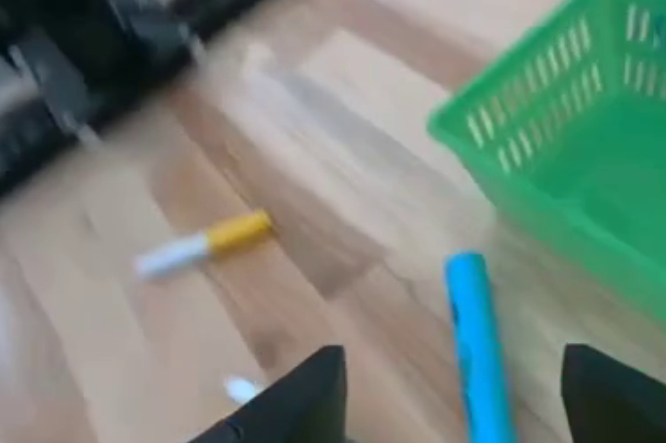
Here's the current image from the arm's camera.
To line the hand up with the smooth blue marker at (485, 408), how far left or right, and how far up or down? I need it in millimeters. Answer in a sentence. I'd say 21 mm to the right and 69 mm down.
Compute the depth of the smooth blue marker at (485, 408) in camera coordinates. I need it in millimeters. Tell me briefly. Somewhere near 212 mm.
